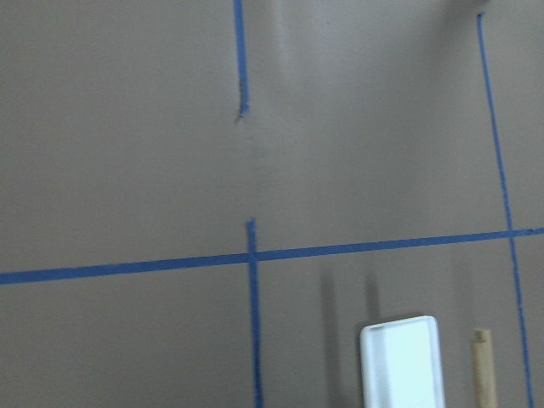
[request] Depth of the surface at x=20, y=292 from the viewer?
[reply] 332 millimeters
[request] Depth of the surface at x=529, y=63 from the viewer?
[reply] 656 millimeters
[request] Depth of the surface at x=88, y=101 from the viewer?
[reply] 375 millimeters
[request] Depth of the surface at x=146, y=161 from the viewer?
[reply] 388 millimeters
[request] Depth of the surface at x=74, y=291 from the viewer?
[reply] 348 millimeters
